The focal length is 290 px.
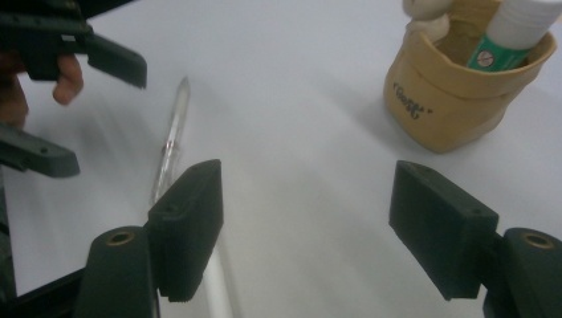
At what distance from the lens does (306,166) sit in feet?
0.728

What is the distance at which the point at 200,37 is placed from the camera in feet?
1.080

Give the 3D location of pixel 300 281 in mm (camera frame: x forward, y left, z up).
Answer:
(177, -12, -76)

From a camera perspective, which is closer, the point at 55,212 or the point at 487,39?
the point at 487,39

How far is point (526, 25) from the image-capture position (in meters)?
0.142

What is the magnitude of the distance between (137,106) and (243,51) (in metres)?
0.122

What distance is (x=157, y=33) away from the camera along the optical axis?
0.344 metres

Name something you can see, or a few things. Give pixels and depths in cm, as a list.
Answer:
- white stick [216, 284]: 17.8 cm
- green label [497, 57]: 15.9 cm
- pen [171, 142]: 24.1 cm

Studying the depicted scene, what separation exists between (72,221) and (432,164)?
274 millimetres

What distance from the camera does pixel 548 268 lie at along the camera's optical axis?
0.055m

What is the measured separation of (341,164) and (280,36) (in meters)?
0.175

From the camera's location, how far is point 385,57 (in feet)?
0.920

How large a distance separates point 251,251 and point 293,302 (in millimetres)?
42

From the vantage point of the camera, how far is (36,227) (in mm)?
218

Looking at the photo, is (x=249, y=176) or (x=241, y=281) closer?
(x=241, y=281)

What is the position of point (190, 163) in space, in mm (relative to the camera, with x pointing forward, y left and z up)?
(236, 74, -4)

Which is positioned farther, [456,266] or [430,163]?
[430,163]

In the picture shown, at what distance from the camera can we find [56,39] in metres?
0.181
